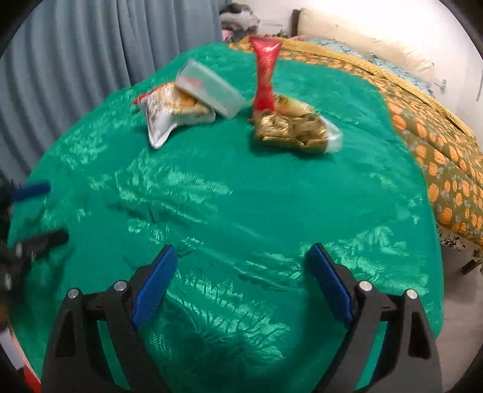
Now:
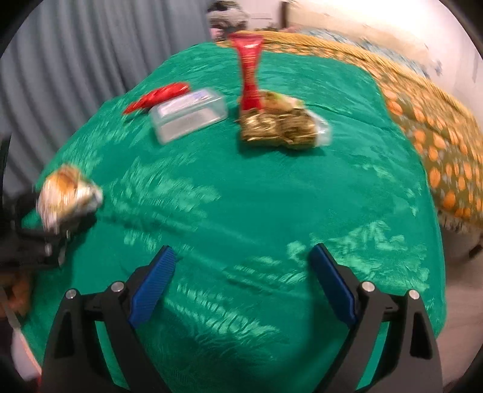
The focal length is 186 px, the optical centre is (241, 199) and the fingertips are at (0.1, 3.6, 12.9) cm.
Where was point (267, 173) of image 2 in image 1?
[278, 173]
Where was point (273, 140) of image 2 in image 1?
[286, 141]
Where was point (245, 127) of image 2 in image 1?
[259, 126]
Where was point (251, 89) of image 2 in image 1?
[265, 91]
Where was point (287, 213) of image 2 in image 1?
[297, 212]
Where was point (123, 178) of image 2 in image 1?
[129, 167]
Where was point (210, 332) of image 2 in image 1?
[218, 330]
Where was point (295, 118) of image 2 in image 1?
[308, 123]
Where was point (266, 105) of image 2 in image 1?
[279, 107]
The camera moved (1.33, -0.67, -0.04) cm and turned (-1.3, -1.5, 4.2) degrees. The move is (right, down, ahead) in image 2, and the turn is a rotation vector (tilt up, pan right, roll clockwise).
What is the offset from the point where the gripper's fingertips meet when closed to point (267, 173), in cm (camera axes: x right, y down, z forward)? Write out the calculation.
Match in image 1: (278, 173)
Lens distortion: too large to triangulate
Depth ≈ 16.5 cm
Right of the camera = (x - centre x) · depth / focal length = (267 - 241) · 16.5 / 186 = 2.3 cm
Down from the camera = (y - centre y) · depth / focal length = (173 - 199) · 16.5 / 186 = -2.3 cm
From the fingertips = (right, down, depth) - fingertips = (2.3, -2.3, 16.5) - (0.1, 3.6, 12.9) = (2.2, -5.9, 3.6) cm
Is that point where the fingertips would close? no
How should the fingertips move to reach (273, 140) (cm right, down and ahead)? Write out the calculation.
Match in image 1: (286, 141)
Lens distortion: small
Corrected for the turn = (286, 141) rotated by (1.3, 1.5, -4.2) degrees = (287, 133)
Disparity in x = 287 - 273 = 14 px
Pixels from centre = 287 - 241 = 46 px
Depth = (focal length · move right - pixels from centre · move ahead) / disparity = (186 · 1.33 - 46 · (-0.04)) / 14 = (247.38 - (-1.84)) / 14 = 249.22 / 14 = 17.8 cm
Right of the camera ≈ 3.3 cm
Down from the camera ≈ -5.9 cm
From the fingertips = (right, down, depth) - fingertips = (3.3, -5.9, 17.8) - (0.1, 3.6, 12.9) = (3.2, -9.5, 4.9) cm
Is that point where the fingertips would close? no
